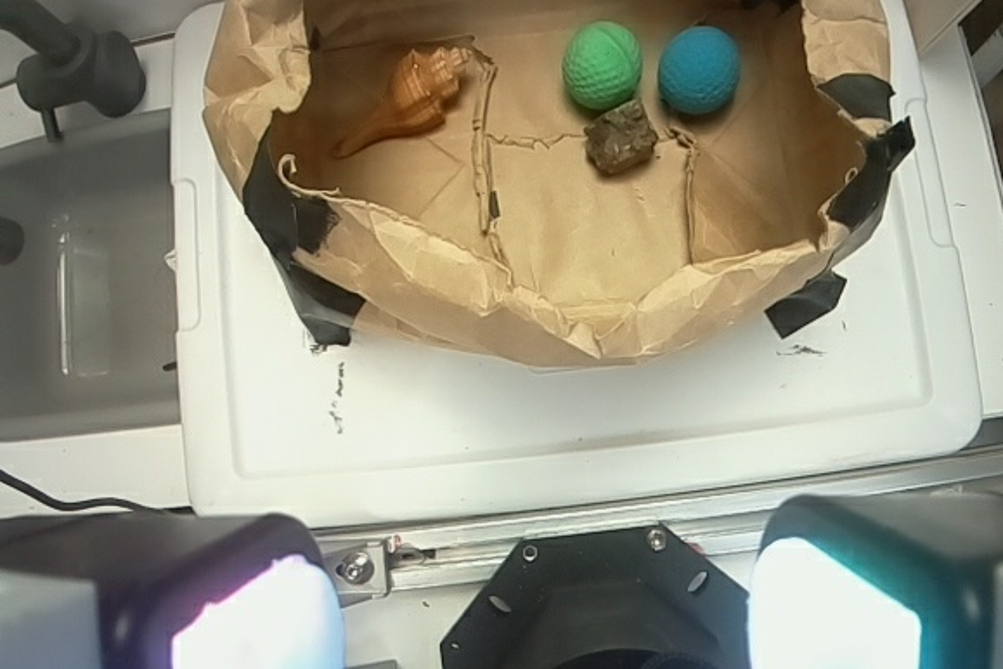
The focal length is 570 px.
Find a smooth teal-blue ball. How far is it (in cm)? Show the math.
Position in the image: (702, 70)
Edge pixels: (699, 26), (699, 116)
Size in pixels = 116 − 26 = 90 px
Physical size ≈ 4.4 cm
Depth = focal length × physical size / size in pixels = 570 × 4.4 / 90 = 27.9 cm
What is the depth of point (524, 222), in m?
0.300
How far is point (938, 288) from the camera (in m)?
0.301
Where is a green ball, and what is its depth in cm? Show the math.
Position in the image: (601, 64)
Edge pixels: (601, 21), (601, 111)
Size in pixels = 111 − 21 = 90 px
Physical size ≈ 4.4 cm
Depth = focal length × physical size / size in pixels = 570 × 4.4 / 90 = 27.9 cm
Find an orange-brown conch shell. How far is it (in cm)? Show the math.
Position in the image: (411, 94)
Edge pixels: (386, 92), (434, 129)
Size in pixels = √((434 − 386)² + (129 − 92)²) = 61 px
Physical size ≈ 3.0 cm
Depth = focal length × physical size / size in pixels = 570 × 3.0 / 61 = 28.0 cm
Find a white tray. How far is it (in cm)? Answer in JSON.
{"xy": [572, 427], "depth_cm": 29.9}
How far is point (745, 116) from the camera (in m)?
0.297
